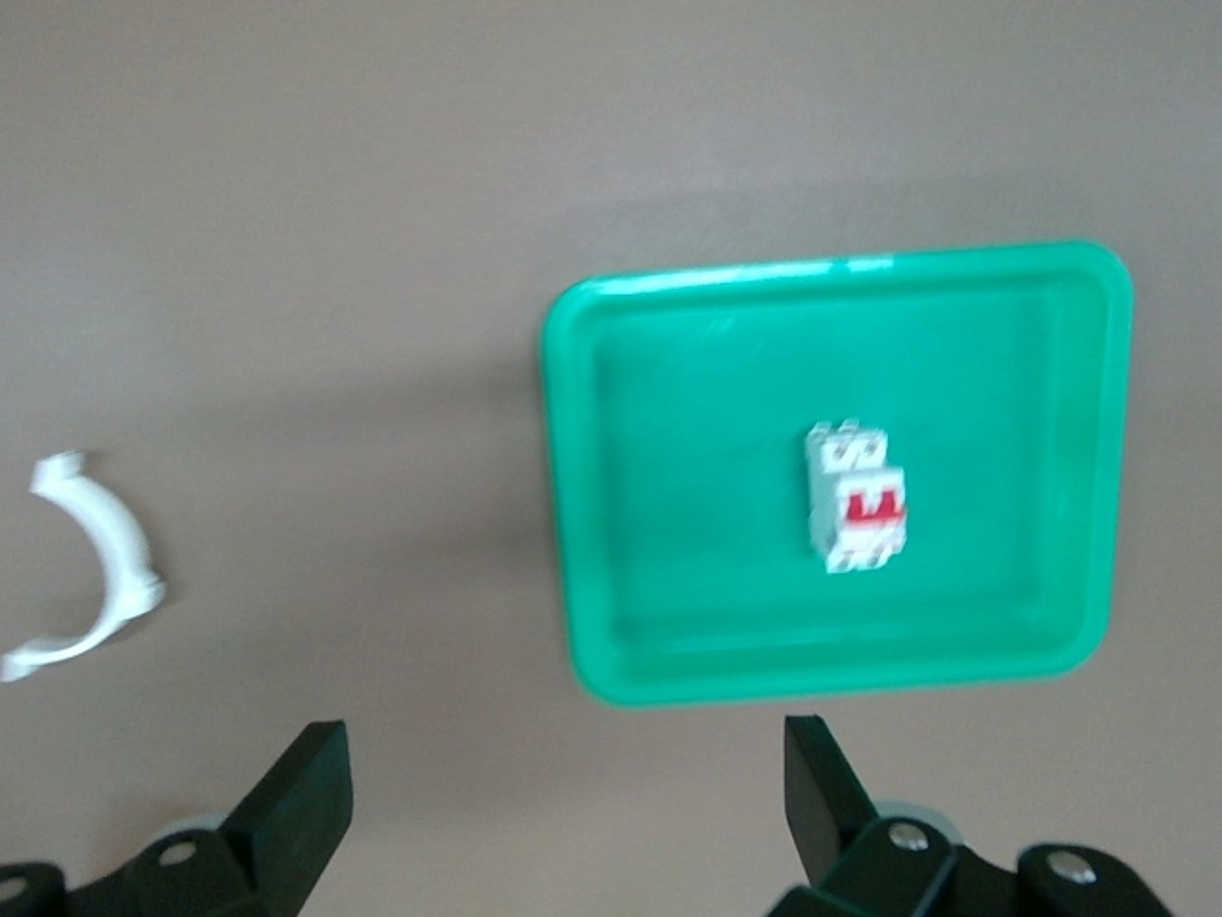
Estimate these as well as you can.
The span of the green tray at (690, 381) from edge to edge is 33.5 cm.
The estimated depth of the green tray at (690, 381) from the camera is 44.6 cm.
